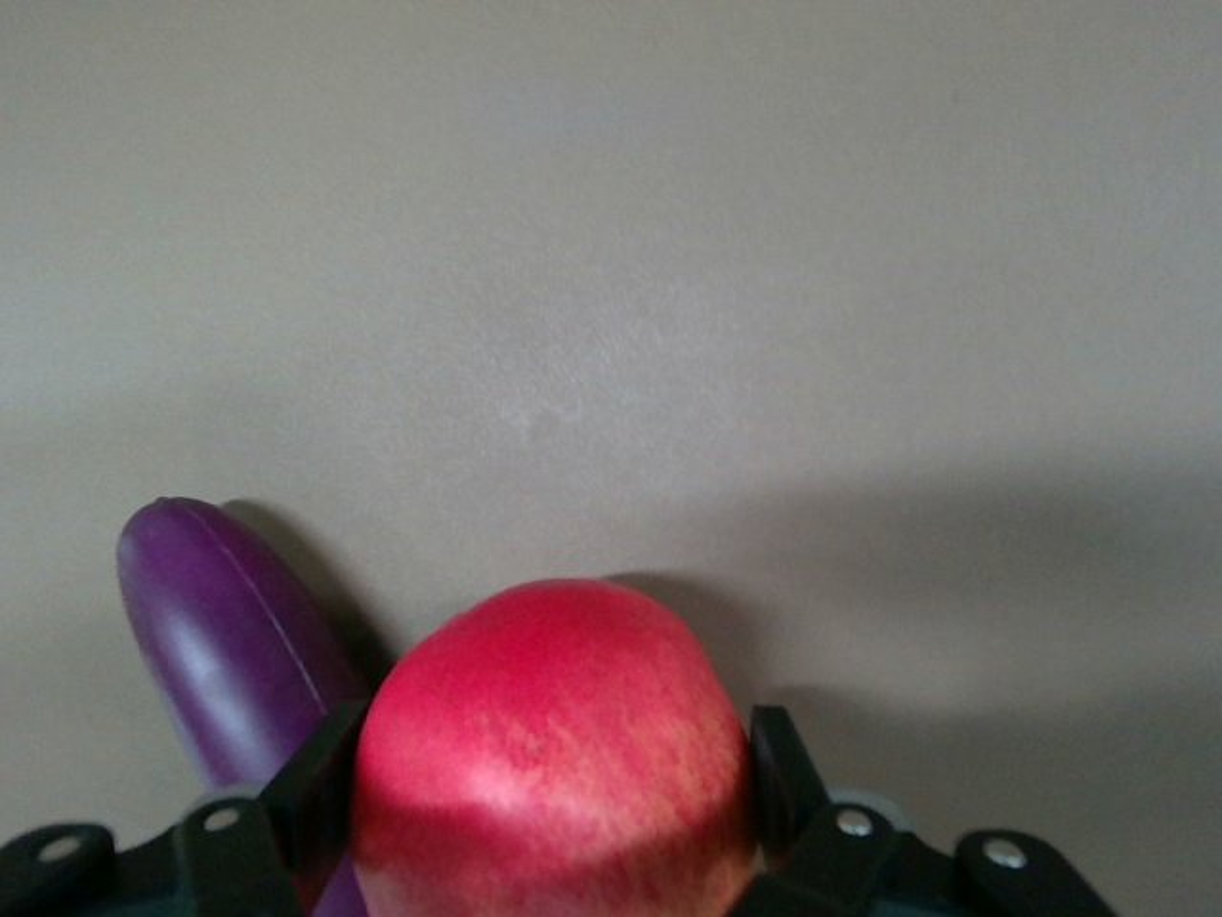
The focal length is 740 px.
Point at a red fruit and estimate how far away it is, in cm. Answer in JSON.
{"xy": [554, 763], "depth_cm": 11.7}
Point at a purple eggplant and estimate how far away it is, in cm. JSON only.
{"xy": [249, 663], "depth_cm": 16.9}
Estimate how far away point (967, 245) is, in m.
0.157
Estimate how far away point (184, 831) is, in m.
0.106
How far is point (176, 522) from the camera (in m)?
0.181
